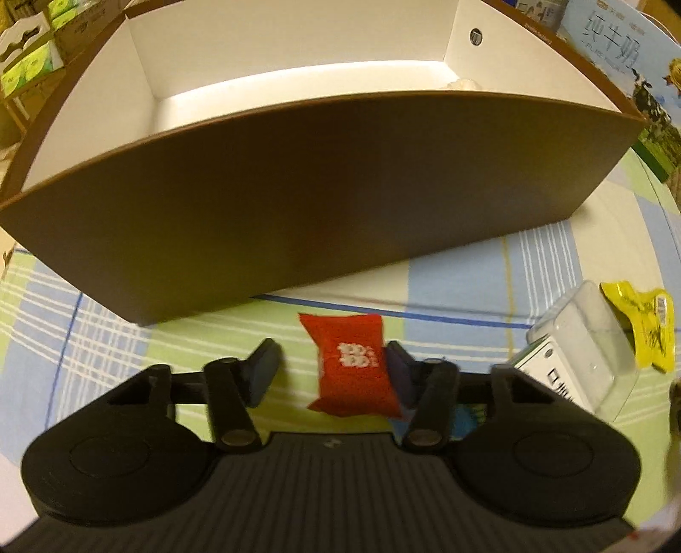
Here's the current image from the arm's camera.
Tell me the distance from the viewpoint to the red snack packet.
6.0 in, roughly.
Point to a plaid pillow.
This image doesn't seem to have a plaid pillow in it.
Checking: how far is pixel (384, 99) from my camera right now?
Approximately 3.2 in.
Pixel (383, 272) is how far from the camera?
7.6 in from the camera.
